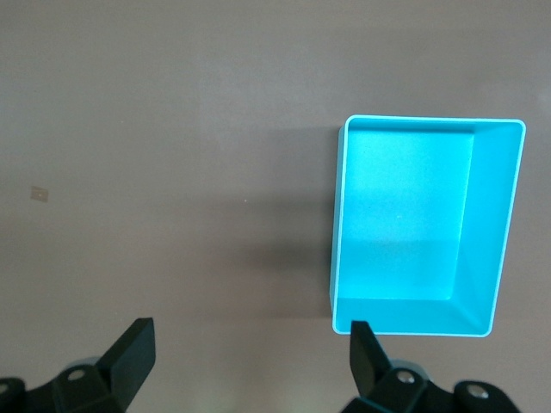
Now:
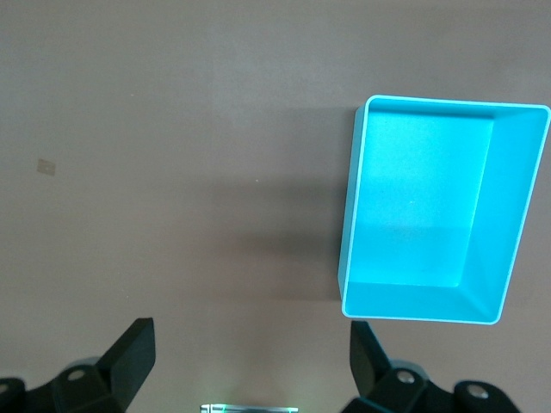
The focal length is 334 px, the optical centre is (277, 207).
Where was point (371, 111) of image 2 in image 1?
[351, 130]
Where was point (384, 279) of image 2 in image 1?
[376, 294]
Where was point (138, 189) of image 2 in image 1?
[129, 213]
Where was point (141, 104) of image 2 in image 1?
[131, 130]
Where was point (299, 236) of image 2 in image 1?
[289, 253]
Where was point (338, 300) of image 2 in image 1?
[330, 317]
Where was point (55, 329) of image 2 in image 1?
[49, 355]
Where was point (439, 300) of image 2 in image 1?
[431, 314]
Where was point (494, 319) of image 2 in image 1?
[486, 331]
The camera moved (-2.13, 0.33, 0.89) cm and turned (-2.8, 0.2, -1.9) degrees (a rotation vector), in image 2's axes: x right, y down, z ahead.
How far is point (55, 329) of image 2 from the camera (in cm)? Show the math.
Match in image 1: (49, 355)
Lens distortion: small
Without the rotation = (49, 355) rotated by (2.8, -0.2, 1.9) degrees = (47, 329)
Parallax in x = 47 - 55 = -8 px, too small to triangulate
Depth by eye ≈ 62.8 cm
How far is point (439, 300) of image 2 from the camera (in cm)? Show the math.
Match in image 1: (431, 314)
Lens distortion: small
Without the rotation = (431, 314) rotated by (2.8, -0.2, 1.9) degrees = (424, 301)
Parallax in x = 424 - 439 = -15 px
Pixels from centre = 424 - 277 = 147 px
Depth = (focal length * move right - pixels from centre * move ahead) / parallax = (334 * (-2.13) - 147 * 0.89) / (-15) = (-711.42 - 130.83) / (-15) = -842.25 / (-15) = 56.1 cm
